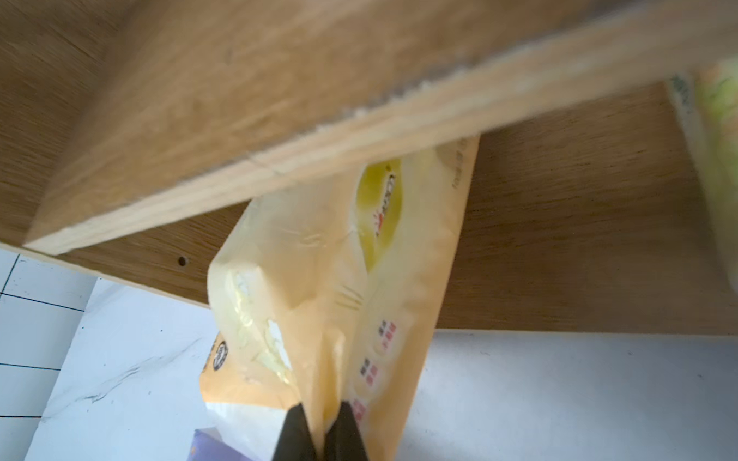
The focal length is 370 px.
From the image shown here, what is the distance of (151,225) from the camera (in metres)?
0.09

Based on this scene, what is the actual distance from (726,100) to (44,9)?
0.827 ft

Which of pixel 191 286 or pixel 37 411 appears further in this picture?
pixel 37 411

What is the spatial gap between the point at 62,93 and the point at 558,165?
235mm

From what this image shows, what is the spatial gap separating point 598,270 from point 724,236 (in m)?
0.06

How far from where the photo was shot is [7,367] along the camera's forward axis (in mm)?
445

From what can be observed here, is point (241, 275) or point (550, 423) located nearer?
point (241, 275)

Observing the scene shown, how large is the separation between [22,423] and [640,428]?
682 mm

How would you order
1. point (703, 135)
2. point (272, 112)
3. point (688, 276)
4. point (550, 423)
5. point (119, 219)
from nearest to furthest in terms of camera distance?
point (272, 112) < point (119, 219) < point (703, 135) < point (688, 276) < point (550, 423)

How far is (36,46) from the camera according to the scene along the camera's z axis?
0.14 meters

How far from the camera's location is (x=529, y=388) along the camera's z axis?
0.589 ft

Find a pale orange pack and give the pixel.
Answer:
[336,285]

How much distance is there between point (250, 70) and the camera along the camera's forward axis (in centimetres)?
7.0

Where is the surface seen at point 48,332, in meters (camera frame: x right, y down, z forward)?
(-0.467, 0.139, 0.479)

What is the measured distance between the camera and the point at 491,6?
45 mm

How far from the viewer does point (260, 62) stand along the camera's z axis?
6.9 centimetres

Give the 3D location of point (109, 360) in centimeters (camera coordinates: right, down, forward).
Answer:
(-30.9, 14.4, 40.2)

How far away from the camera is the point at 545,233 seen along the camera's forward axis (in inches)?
7.10
